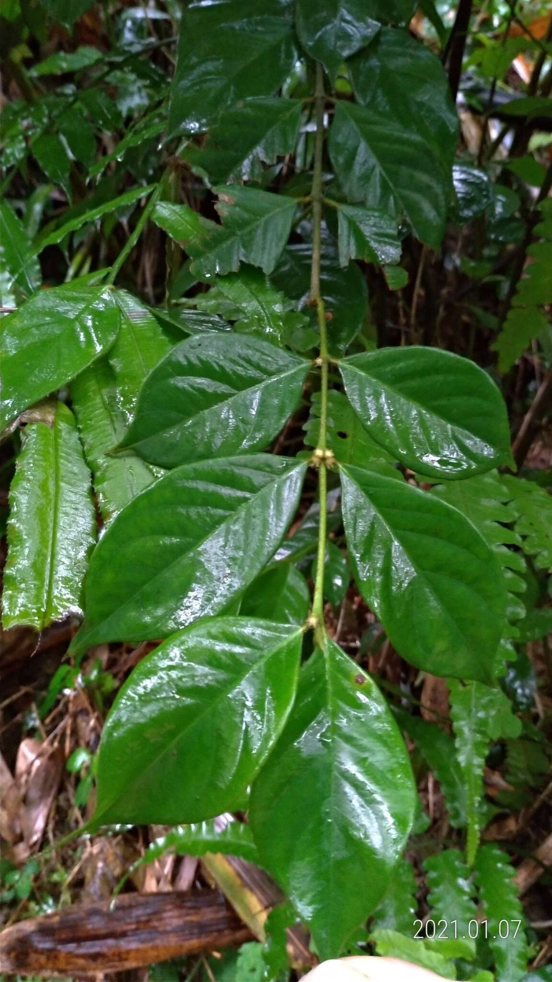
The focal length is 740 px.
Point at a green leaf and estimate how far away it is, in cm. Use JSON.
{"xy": [333, 800], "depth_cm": 29.0}
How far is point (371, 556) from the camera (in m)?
0.353
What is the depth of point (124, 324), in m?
0.427
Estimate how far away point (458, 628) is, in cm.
33.7
